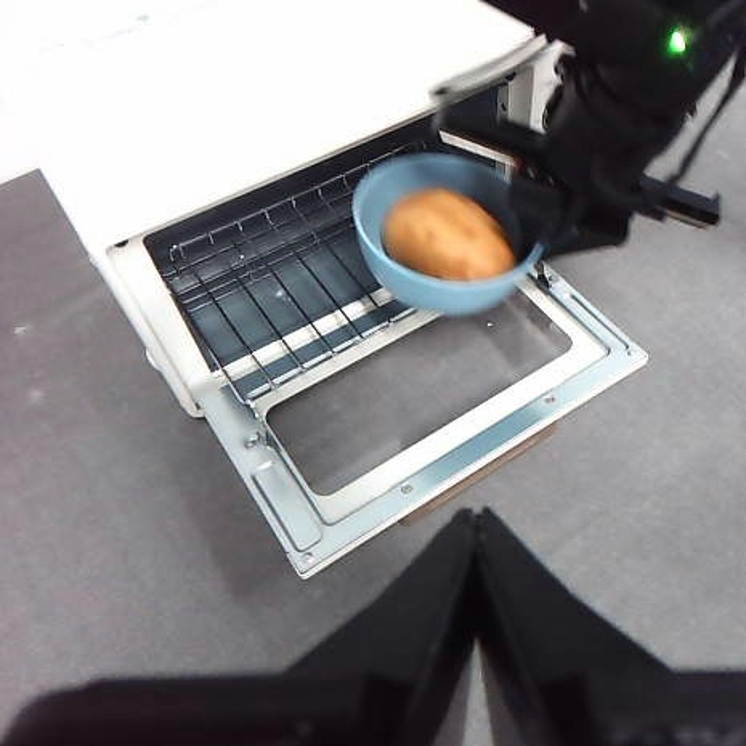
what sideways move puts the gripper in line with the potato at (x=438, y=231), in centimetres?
Left by 2.4 cm.
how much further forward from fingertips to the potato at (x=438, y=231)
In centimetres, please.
36.8 cm.
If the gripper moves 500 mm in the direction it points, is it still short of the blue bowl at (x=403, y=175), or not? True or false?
False.
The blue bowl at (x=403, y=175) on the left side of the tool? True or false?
True.
